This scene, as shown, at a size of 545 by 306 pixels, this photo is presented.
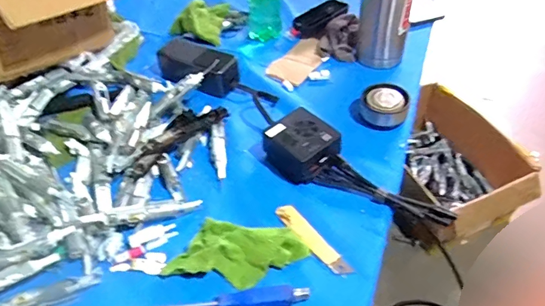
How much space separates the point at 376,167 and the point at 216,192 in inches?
8.42

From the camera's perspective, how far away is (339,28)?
0.73m

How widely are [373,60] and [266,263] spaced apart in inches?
15.72

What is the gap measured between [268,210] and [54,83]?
1.312 feet

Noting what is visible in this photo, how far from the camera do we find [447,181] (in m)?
1.23

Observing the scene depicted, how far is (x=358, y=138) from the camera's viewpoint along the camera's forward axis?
604mm

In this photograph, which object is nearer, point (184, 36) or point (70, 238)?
point (70, 238)

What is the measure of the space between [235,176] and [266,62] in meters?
0.27

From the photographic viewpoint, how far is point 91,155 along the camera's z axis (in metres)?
0.56

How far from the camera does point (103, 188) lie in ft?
1.73

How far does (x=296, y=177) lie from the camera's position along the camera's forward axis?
0.55 metres

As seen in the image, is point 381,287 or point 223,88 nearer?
point 223,88

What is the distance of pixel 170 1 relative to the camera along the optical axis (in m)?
0.88

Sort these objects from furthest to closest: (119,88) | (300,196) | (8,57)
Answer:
(119,88)
(8,57)
(300,196)

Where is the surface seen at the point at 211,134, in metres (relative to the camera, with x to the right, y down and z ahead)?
(-0.084, -0.026, 0.595)

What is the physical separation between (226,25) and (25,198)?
45.9cm

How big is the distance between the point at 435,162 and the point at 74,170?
105.6 cm

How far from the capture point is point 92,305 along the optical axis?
0.44 metres

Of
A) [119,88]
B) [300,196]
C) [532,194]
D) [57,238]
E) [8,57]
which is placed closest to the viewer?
[57,238]

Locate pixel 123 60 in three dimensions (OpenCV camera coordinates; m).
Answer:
(-0.252, -0.157, 0.727)

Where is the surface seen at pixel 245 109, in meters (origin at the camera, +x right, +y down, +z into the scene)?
(-0.041, -0.067, 0.658)

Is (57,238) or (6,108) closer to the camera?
(57,238)

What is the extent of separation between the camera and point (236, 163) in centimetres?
56.6
